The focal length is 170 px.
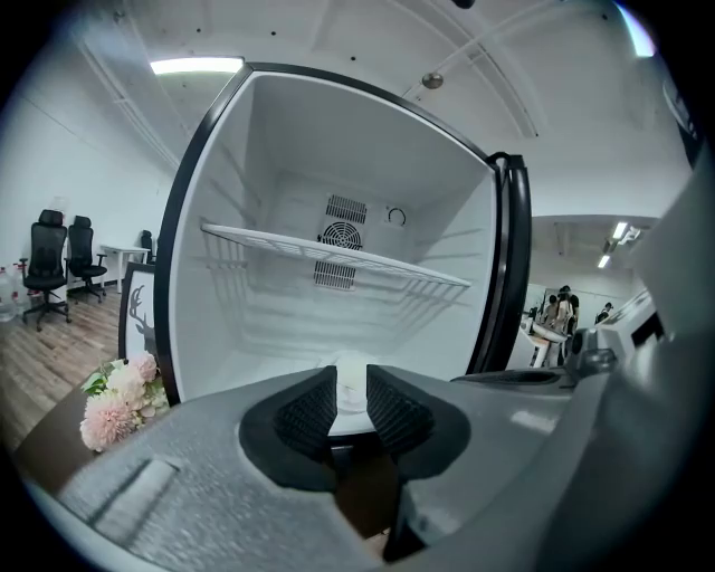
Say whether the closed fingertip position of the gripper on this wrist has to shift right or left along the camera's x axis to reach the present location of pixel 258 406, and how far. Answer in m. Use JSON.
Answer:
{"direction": "left", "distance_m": 0.049}

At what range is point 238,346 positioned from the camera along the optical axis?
272mm

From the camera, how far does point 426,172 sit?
0.252 m

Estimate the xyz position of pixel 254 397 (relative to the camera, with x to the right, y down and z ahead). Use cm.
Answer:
(-4.7, 5.2, 6.3)

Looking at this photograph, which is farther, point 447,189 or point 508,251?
point 447,189

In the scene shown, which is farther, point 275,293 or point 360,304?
point 360,304

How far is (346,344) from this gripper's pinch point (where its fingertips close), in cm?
28.3

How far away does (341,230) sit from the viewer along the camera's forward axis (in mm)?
349

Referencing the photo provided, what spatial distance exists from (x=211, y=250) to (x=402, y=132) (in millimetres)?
290

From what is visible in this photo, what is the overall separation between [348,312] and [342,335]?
0.184 feet

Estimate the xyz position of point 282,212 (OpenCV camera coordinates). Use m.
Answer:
(-0.149, -0.147, 0.312)

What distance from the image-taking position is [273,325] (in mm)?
326

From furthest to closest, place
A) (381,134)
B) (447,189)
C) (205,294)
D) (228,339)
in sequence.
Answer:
1. (447,189)
2. (228,339)
3. (381,134)
4. (205,294)

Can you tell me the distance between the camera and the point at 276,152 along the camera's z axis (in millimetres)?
241

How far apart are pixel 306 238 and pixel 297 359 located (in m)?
0.246

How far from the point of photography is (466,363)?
8.59 inches

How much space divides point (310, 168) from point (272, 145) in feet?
0.296

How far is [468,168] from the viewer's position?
21.1 cm

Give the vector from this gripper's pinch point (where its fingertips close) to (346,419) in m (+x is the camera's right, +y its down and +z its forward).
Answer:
(-0.019, 0.121, 0.074)

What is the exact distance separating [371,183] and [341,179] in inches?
2.57

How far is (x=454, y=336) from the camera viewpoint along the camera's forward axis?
0.817 feet

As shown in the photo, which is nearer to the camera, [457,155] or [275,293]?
[457,155]

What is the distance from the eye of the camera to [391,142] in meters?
0.204

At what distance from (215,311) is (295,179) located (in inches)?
11.56

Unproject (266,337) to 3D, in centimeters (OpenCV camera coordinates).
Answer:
(-18.6, 11.1, 32.2)

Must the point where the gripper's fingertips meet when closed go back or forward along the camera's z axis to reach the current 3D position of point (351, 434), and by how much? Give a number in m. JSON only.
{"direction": "forward", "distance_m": 0.059}

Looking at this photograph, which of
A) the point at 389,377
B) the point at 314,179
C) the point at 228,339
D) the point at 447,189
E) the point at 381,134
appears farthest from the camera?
the point at 314,179
